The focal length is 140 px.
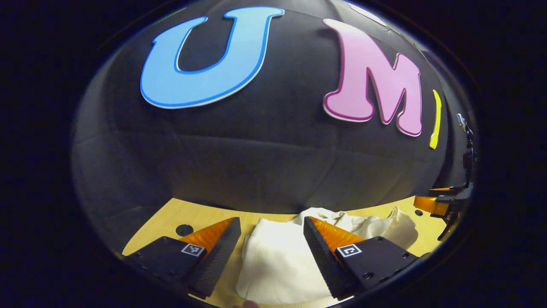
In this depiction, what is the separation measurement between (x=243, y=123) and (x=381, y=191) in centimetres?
43.1

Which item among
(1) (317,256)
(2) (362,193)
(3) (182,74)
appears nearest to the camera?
(1) (317,256)

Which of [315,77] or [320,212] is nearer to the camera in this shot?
[315,77]

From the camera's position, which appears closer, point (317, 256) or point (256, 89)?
point (317, 256)

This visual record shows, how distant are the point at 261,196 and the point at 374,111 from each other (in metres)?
0.323

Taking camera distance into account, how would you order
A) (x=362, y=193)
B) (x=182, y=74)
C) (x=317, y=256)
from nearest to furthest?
(x=317, y=256) < (x=182, y=74) < (x=362, y=193)

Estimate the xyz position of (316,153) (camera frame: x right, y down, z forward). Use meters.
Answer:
(0.083, -0.008, 0.250)

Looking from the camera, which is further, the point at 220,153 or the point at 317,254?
the point at 220,153

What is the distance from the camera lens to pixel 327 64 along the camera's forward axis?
16.7cm

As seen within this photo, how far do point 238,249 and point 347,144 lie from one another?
14.07 inches

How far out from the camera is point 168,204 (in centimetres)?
33.9

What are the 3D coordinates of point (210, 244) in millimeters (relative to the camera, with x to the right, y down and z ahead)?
(-47, 74, 74)

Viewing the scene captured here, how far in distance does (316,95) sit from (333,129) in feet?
0.251

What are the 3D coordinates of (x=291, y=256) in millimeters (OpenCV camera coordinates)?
(41, 249, 227)

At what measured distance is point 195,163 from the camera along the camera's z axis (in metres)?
0.265

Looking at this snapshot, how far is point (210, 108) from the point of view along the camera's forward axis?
0.681 feet

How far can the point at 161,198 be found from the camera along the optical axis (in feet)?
1.103

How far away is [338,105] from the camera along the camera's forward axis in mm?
202

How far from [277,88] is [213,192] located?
0.979 feet

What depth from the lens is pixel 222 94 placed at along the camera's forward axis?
18.8 cm

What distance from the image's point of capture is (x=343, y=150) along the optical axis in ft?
0.807

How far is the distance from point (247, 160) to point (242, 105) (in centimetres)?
11.7

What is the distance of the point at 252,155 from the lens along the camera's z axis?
0.836 feet
